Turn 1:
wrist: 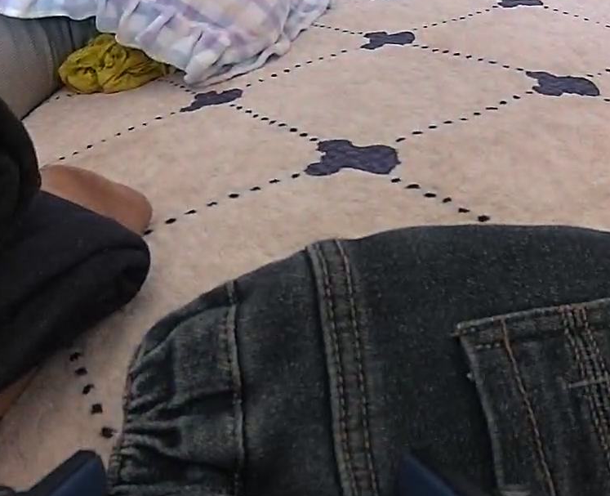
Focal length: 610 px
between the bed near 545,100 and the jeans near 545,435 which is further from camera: the bed
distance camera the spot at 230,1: approx. 24.1 inches
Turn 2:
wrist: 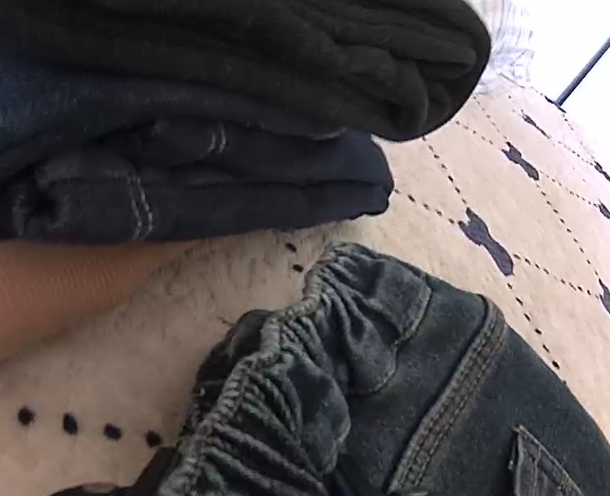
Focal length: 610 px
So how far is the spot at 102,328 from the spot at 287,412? approx. 3.4 inches
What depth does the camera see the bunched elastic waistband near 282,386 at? approx. 5.7 inches
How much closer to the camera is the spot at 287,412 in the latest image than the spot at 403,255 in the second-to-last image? 1.6 inches
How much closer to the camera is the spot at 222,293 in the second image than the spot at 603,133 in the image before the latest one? 4.9 inches
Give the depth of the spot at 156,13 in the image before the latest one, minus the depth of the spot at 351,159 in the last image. 13.9 inches
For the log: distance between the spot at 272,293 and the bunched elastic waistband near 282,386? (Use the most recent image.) approx. 4.7 inches
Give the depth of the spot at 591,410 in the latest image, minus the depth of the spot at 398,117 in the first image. -3.1 inches
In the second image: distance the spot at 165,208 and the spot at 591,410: approx. 12.9 inches
